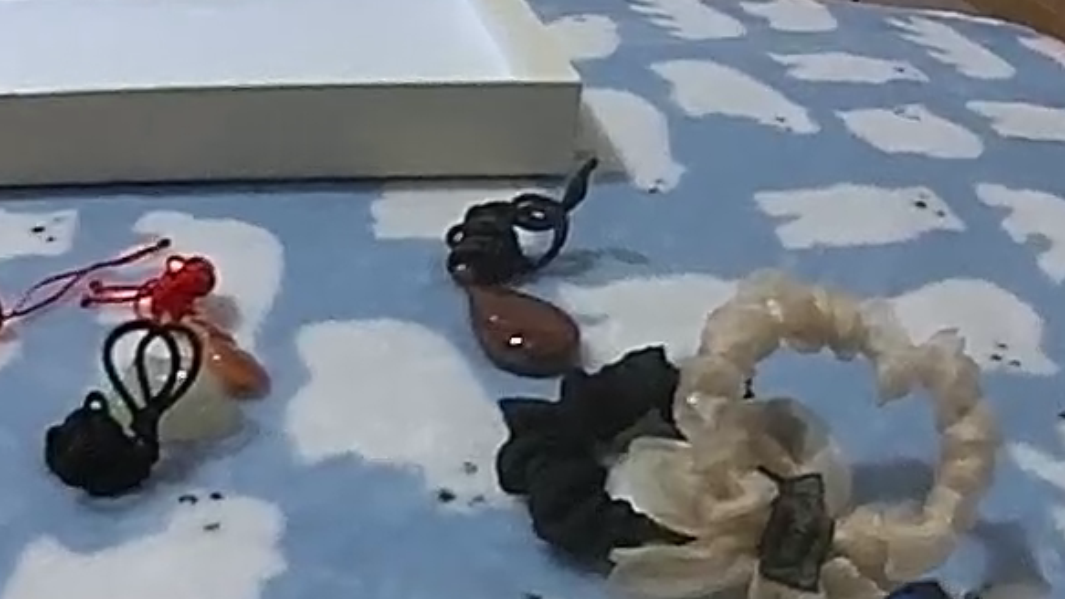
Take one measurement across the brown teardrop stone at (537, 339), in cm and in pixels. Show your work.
Physical size ≈ 2.9 cm
Endpoints: (470, 317), (575, 352)
Size in pixels = √((575 − 470)² + (352 − 317)²) = 111 px
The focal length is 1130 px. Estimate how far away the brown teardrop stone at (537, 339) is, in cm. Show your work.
Distance = focal length × physical size / size in pixels = 1130 × 2.9 / 111 = 29.5 cm
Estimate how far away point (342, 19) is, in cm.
53.1
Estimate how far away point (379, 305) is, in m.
0.310
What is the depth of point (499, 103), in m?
0.367
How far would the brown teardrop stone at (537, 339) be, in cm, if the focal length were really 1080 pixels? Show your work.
Distance = focal length × physical size / size in pixels = 1080 × 2.9 / 111 = 28.2 cm
